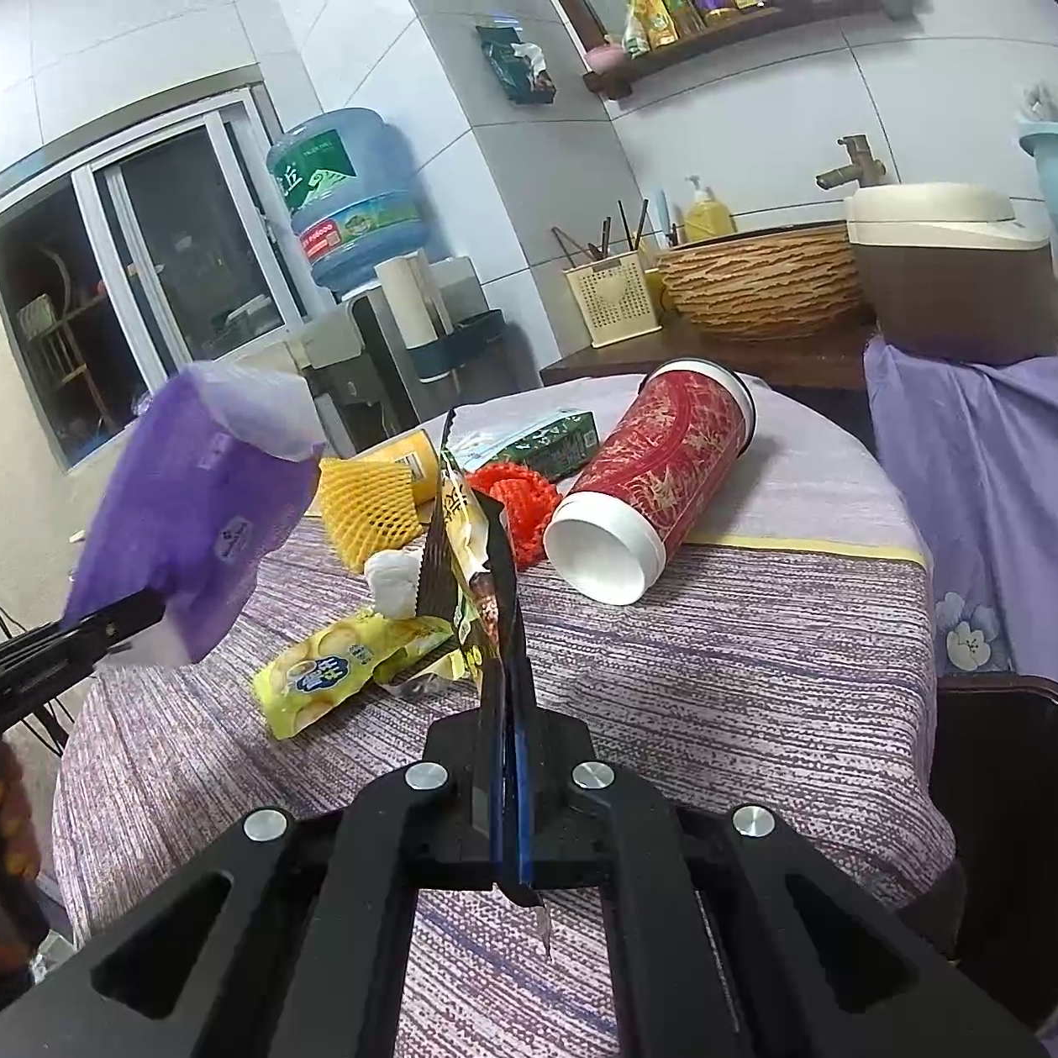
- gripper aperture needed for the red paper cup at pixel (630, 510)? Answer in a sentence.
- I'd say 0.07 m.
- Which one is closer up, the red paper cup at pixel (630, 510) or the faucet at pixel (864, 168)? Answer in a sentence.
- The red paper cup is closest.
